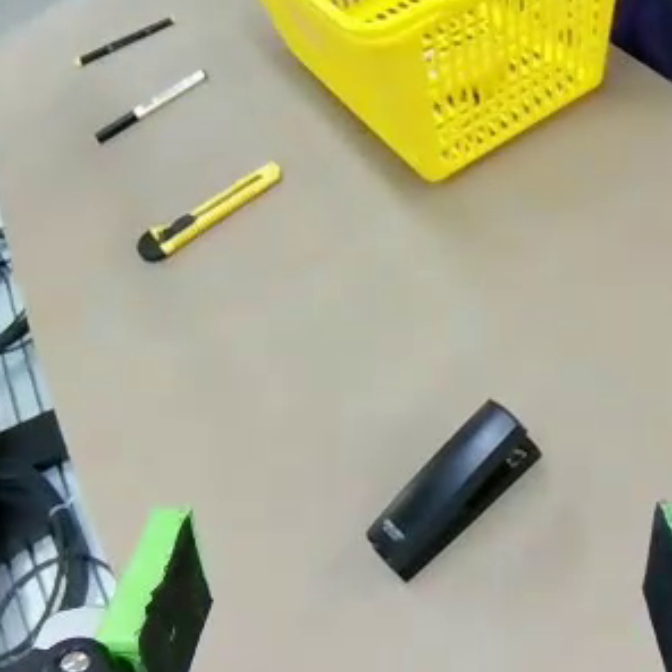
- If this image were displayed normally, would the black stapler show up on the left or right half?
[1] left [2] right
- 2
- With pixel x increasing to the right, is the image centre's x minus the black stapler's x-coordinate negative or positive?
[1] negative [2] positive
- 1
